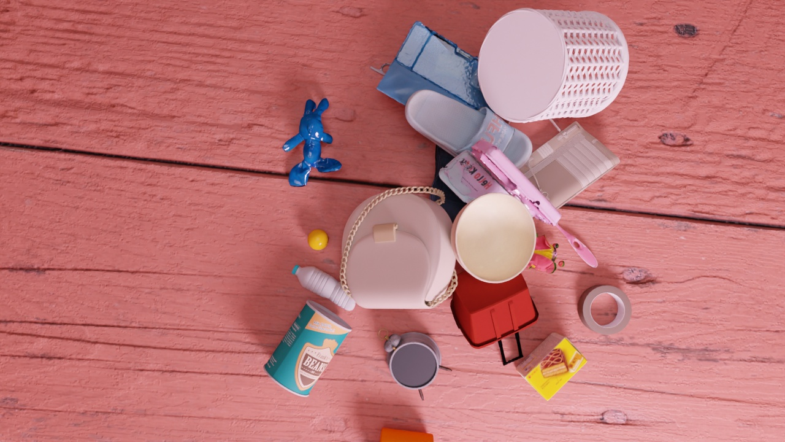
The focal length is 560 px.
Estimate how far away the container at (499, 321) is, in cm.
104.9
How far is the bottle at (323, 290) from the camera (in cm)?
107.2
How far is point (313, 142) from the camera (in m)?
1.041
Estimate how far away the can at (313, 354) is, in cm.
103.8
